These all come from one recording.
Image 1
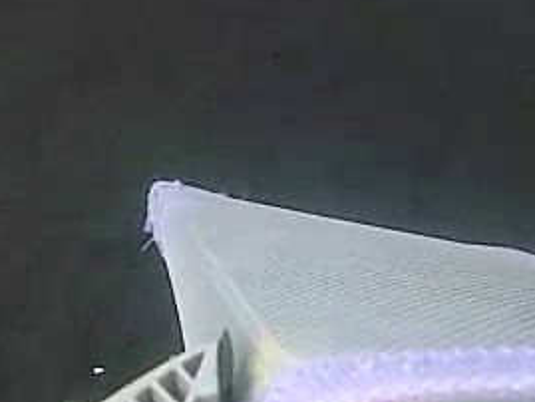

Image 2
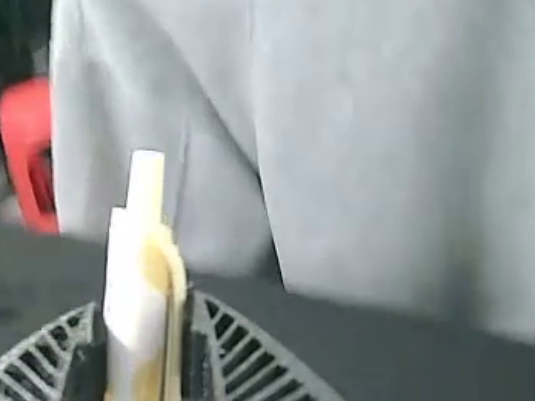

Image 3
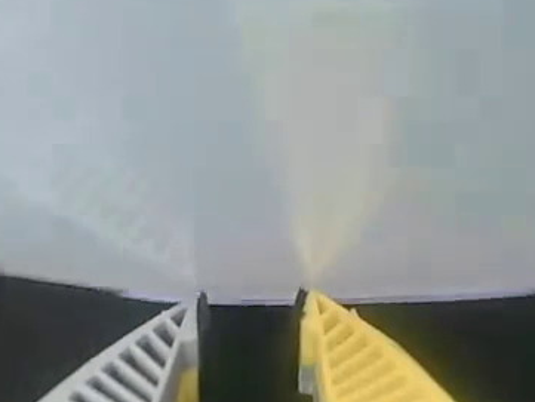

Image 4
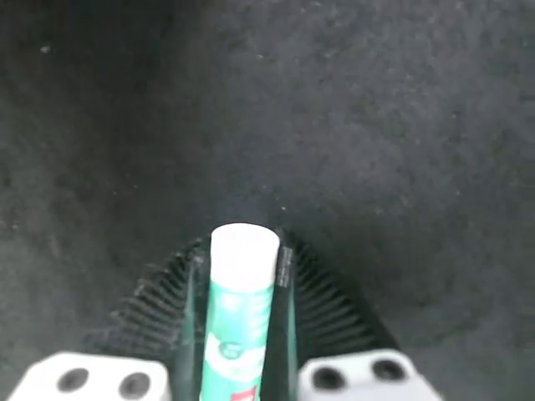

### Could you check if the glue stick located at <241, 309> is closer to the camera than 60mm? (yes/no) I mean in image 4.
No.

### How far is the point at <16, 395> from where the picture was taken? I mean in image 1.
319mm.

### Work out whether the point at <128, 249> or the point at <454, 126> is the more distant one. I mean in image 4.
The point at <128, 249>.

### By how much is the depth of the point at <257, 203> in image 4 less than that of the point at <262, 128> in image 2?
480mm.

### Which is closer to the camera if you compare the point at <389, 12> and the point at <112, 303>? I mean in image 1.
The point at <112, 303>.

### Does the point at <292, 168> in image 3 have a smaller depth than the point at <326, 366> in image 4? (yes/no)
No.

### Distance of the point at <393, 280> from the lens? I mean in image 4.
129mm.

